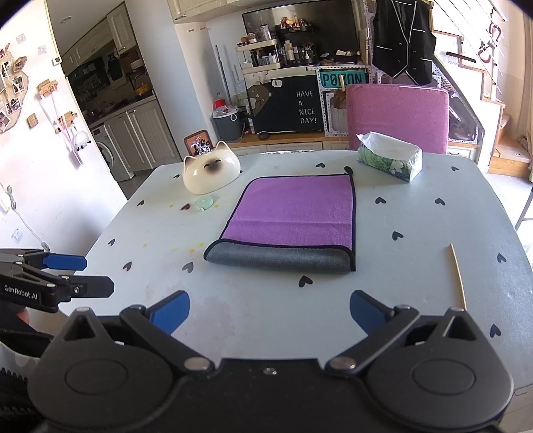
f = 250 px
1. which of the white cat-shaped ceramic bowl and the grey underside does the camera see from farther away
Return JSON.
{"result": "white cat-shaped ceramic bowl"}
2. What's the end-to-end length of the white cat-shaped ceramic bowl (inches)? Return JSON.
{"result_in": 6.8}
